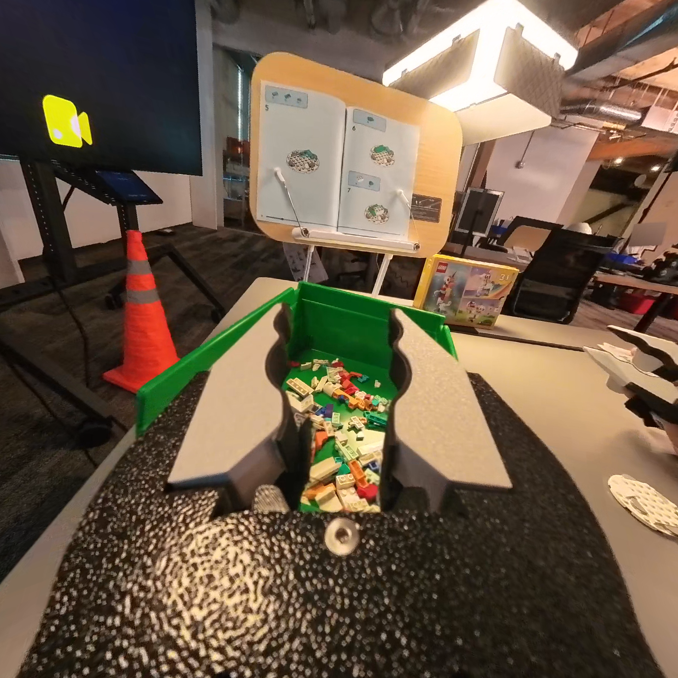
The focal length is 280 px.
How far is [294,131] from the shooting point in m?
0.39

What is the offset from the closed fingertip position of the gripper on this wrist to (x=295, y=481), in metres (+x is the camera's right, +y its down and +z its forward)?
(-0.036, 0.132, 0.080)

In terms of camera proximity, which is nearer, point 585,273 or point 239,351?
point 239,351

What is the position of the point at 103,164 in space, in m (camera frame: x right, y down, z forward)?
(-0.934, -0.693, 1.131)

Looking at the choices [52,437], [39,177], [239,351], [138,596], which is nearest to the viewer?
[138,596]

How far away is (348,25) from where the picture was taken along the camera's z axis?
378.2cm

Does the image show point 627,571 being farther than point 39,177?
No

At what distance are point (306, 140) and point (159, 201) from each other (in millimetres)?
1240

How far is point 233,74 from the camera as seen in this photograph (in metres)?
4.63

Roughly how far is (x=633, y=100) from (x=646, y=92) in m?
0.14

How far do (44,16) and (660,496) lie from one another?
69.03 inches

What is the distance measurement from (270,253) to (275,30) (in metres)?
2.93

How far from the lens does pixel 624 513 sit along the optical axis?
27.7 centimetres

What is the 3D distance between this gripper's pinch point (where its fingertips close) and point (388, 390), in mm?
257

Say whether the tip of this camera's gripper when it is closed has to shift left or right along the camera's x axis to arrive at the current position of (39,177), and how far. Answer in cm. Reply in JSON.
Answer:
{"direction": "left", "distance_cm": 102.5}

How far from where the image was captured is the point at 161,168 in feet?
4.86

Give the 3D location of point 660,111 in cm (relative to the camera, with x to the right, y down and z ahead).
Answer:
(491.5, -347.7, 435.3)

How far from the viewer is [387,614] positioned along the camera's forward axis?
4.1 centimetres

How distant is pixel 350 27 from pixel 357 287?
3.61 meters

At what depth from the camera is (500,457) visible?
6.7cm

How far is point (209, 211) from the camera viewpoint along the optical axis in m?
4.76

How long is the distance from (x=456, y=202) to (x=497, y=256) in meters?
0.94

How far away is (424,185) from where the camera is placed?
0.48 m

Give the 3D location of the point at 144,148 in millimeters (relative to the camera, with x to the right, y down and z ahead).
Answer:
(-912, -895, 1337)

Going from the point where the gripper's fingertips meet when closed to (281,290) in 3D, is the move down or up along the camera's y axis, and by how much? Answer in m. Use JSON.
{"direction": "up", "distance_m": 0.099}

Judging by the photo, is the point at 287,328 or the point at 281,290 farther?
the point at 281,290

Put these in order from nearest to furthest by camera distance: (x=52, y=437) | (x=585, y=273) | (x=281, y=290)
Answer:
(x=281, y=290)
(x=52, y=437)
(x=585, y=273)
